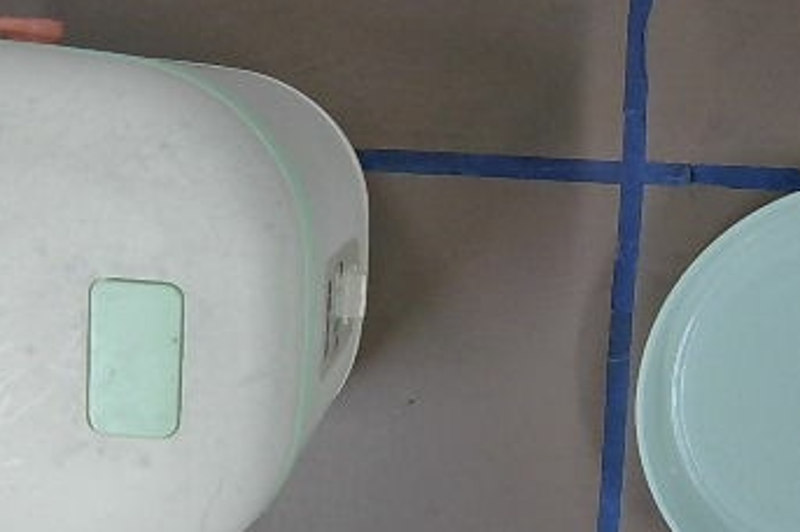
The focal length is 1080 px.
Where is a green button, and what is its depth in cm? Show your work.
Location: (134, 313)
Edge pixels: (136, 281), (136, 435)
Size in the image = 435 − 281 = 154 px
Real size ≈ 4.4 cm
Distance = focal length × real size ÷ size in the image = 1080 × 4.4 ÷ 154 = 30.9 cm
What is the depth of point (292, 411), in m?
0.328
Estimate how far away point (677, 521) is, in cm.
47.5
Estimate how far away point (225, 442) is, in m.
0.310
